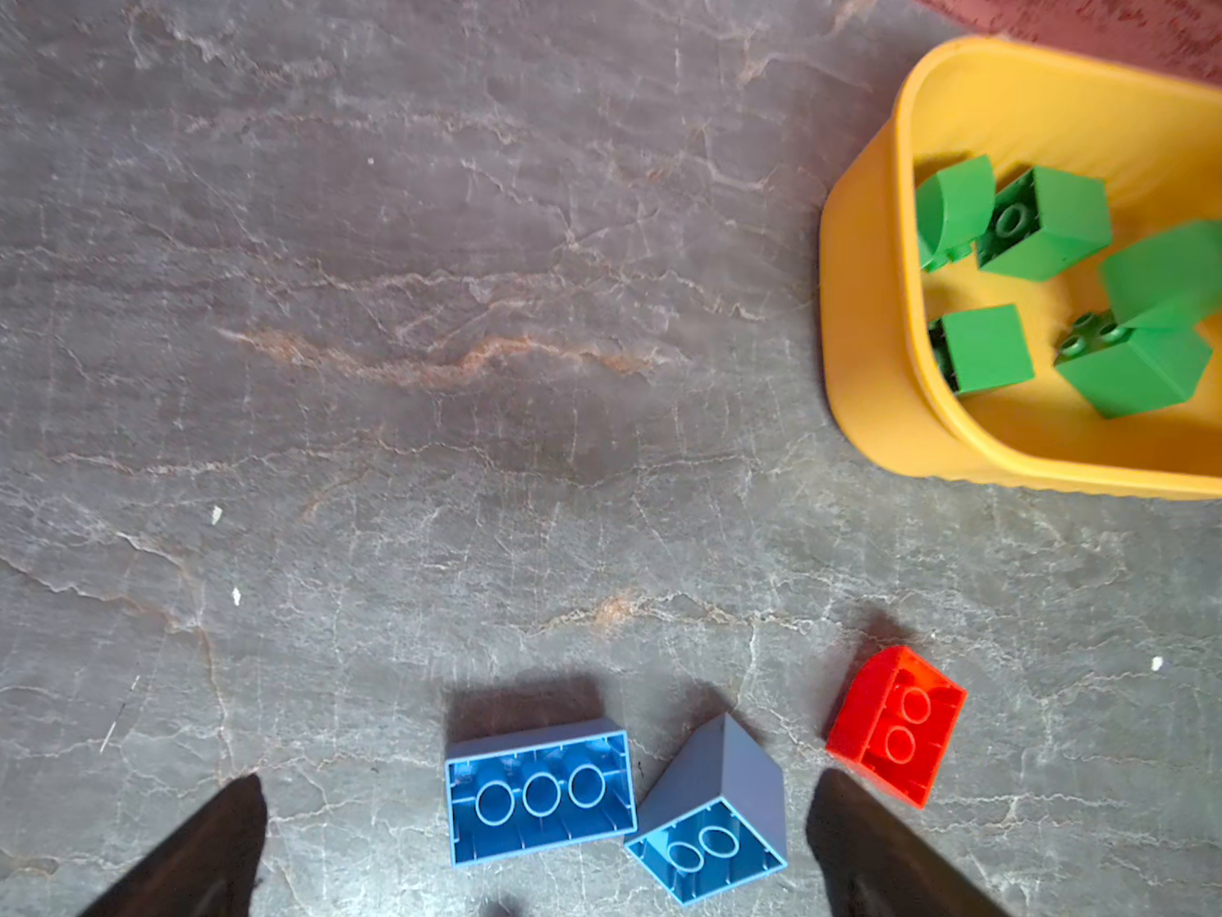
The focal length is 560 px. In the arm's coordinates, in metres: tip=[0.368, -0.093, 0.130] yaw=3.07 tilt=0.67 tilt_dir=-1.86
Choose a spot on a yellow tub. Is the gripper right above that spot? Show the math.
Yellow tub: at (1065, 121)
Where the gripper would land: (477, 692)
Offset right in the picture ≈ 0.252 m
Offset up in the picture ≈ 0.226 m
Picture right, in the arm's axes = (cos(yaw), sin(yaw)) = (cos(3.07), sin(3.07)) = (-0.997, 0.072)
Picture up, in the arm's axes = (-sin(yaw), cos(yaw)) = (-0.072, -0.997)
Move = offset right × picture right + offset up × picture up = 0.252 × (-0.997, 0.072) + 0.226 × (-0.072, -0.997) = (-0.268, -0.207) m
Goal = tip + move = (0.368, -0.093) + (-0.268, -0.207) = (0.100, -0.300) m
Distance to move = √((-0.268)² + (-0.207)²) = 0.339 m
Lined up (within 0.02 m)? 0.339 ≥ 0.02, so no
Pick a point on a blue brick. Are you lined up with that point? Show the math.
Blue brick: at (540, 788)
Where the gripper would land: (477, 692)
Offset right in the picture ≈ 0.021 m
Offset up in the picture ≈ -0.029 m
Picture right, in the arm's axes = (cos(yaw), sin(yaw)) = (cos(3.07), sin(3.07)) = (-0.997, 0.072)
Picture up, in the arm's axes = (-sin(yaw), cos(yaw)) = (-0.072, -0.997)
Move = offset right × picture right + offset up × picture up = 0.021 × (-0.997, 0.072) + (-0.029) × (-0.072, -0.997) = (-0.019, 0.030) m
Goal = tip + move = (0.368, -0.093) + (-0.019, 0.030) = (0.349, -0.063) m
Distance to move = √((-0.019)² + 0.030²) = 0.036 m
Lined up (within 0.02 m)? 0.036 ≥ 0.02, so no
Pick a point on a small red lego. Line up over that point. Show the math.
Small red lego: at (896, 720)
Where the gripper would land: (477, 692)
Offset right in the picture ≈ 0.166 m
Offset up in the picture ≈ -0.012 m
Picture right, in the arm's axes = (cos(yaw), sin(yaw)) = (cos(3.07), sin(3.07)) = (-0.997, 0.072)
Picture up, in the arm's axes = (-sin(yaw), cos(yaw)) = (-0.072, -0.997)
Move = offset right × picture right + offset up × picture up = 0.166 × (-0.997, 0.072) + (-0.012) × (-0.072, -0.997) = (-0.165, 0.024) m
Goal = tip + move = (0.368, -0.093) + (-0.165, 0.024) = (0.203, -0.069) m
Distance to move = √((-0.165)² + 0.024²) = 0.167 m
Lined up already (within 0.02 m)? 0.167 ≥ 0.02, so no
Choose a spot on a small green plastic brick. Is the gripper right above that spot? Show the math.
Small green plastic brick: at (1049, 227)
Where the gripper would land: (477, 692)
Offset right in the picture ≈ 0.251 m
Offset up in the picture ≈ 0.185 m
Picture right, in the arm's axes = (cos(yaw), sin(yaw)) = (cos(3.07), sin(3.07)) = (-0.997, 0.072)
Picture up, in the arm's axes = (-sin(yaw), cos(yaw)) = (-0.072, -0.997)
Move = offset right × picture right + offset up × picture up = 0.251 × (-0.997, 0.072) + 0.185 × (-0.072, -0.997) = (-0.264, -0.166) m
Goal = tip + move = (0.368, -0.093) + (-0.264, -0.166) = (0.104, -0.259) m
Distance to move = √((-0.264)² + (-0.166)²) = 0.312 m
Lined up (within 0.02 m)? 0.312 ≥ 0.02, so no
